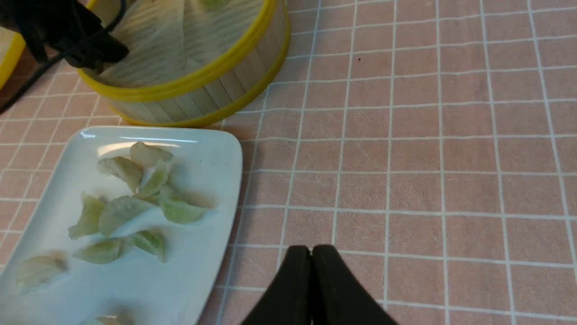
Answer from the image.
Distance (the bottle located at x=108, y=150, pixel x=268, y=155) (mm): No bottle in view
range to the plate located at x=208, y=158 (mm): 441
